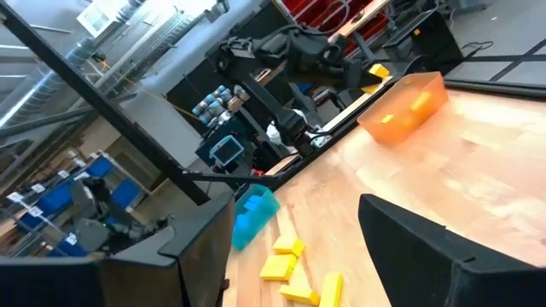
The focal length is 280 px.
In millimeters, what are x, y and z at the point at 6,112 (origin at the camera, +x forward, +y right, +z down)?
(3527, -3458, -539)

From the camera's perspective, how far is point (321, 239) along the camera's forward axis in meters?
0.561

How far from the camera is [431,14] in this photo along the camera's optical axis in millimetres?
2293

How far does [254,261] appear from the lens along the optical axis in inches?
26.07

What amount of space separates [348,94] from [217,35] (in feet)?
10.969

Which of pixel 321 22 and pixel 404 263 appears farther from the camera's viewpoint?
pixel 321 22

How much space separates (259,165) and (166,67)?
2958 millimetres

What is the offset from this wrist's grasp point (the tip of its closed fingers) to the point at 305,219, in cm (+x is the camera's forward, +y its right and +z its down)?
(54.2, 6.4, 13.5)

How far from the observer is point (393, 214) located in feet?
0.272

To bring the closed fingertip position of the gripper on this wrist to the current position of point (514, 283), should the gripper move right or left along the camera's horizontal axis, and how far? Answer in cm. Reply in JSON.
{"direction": "right", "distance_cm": 3.0}

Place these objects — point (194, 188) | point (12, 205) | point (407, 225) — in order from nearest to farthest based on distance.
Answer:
point (407, 225) → point (194, 188) → point (12, 205)

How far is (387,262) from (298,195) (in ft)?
2.261

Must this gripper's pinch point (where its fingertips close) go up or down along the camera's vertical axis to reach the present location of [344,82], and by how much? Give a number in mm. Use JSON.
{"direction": "up", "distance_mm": 169}

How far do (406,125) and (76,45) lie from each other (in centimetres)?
427.5

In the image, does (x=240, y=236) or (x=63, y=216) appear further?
(x=63, y=216)

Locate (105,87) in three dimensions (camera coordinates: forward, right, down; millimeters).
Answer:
(4512, -2786, -1112)

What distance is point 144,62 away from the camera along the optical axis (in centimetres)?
479.6

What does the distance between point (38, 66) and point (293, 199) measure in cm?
430.1

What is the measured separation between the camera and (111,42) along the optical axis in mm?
4128

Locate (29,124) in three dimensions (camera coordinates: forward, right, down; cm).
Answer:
(355.4, -319.0, -40.0)

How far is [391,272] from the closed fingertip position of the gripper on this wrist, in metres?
0.040

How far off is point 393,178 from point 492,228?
211 millimetres

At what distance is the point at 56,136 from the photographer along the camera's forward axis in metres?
4.494

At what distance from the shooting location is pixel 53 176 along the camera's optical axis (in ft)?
11.083

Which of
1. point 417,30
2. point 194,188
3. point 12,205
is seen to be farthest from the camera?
point 12,205

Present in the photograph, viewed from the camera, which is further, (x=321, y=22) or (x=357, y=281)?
(x=321, y=22)

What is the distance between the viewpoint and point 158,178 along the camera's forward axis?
4909 millimetres
